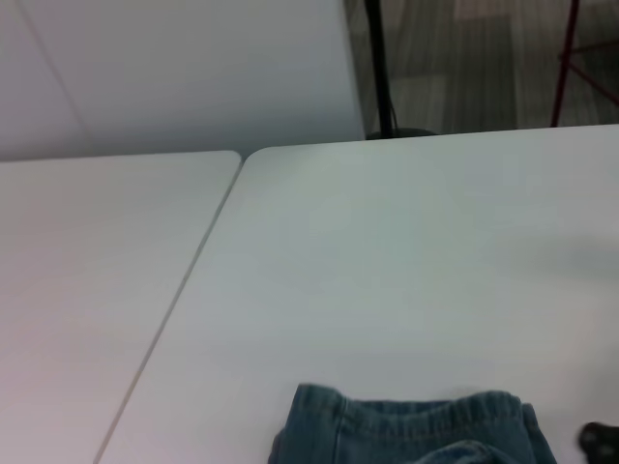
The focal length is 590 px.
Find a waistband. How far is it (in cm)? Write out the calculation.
Location: (411, 420)
Edge pixels: (291, 409), (535, 418)
Apparent size = sqrt((535 - 291)^2 + (418 - 409)^2) = 244 px
Physical size: about 17.0 cm
Distance = focal length * physical size / apparent size = 590 * 17.0 / 244 = 41.1 cm
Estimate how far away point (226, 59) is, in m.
0.720
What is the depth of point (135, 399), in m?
0.500
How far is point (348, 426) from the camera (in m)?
0.428
